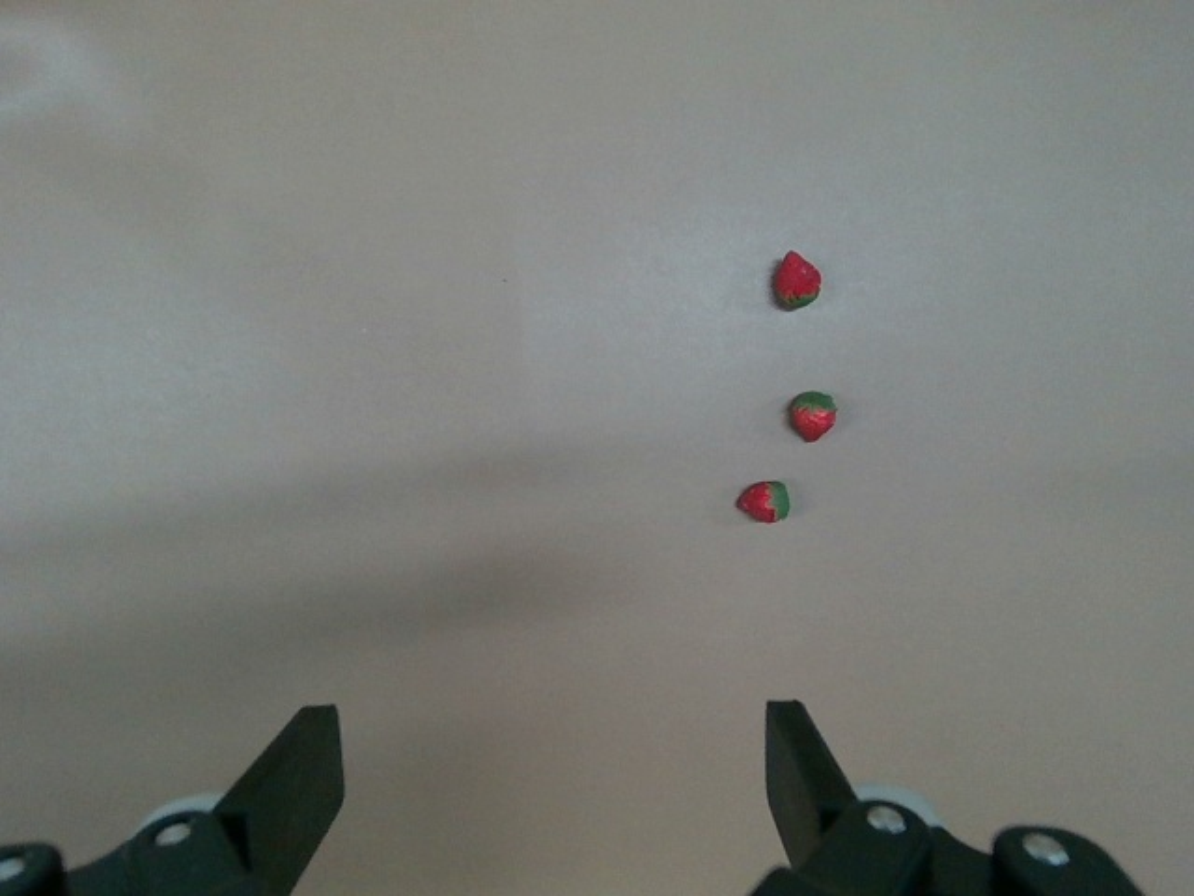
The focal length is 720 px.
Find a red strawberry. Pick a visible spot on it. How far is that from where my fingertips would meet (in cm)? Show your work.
Where the fingertips would meet: at (554, 713), depth ≈ 16.4 cm
Red strawberry: at (814, 411), depth ≈ 52.9 cm
Forward = object depth - fingertip depth = 52.9 - 16.4 = 36.5 cm
Right of the fingertips ≈ 16.7 cm
Down from the fingertips ≈ -8.9 cm
Distance = √(forward² + right² + down²) = √(36.5² + 16.7² + (-8.9)²) = 41.1 cm
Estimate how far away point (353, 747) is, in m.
0.588
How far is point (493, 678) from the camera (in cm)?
58.1
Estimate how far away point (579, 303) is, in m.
0.546
